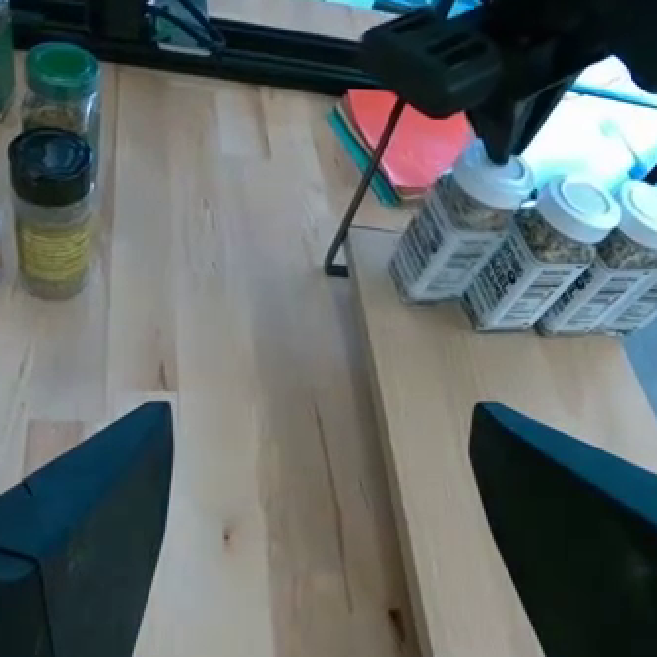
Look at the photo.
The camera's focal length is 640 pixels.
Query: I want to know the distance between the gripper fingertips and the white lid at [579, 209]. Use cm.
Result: 29.6 cm
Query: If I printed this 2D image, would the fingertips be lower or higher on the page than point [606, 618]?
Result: higher
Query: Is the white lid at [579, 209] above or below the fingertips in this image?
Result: above
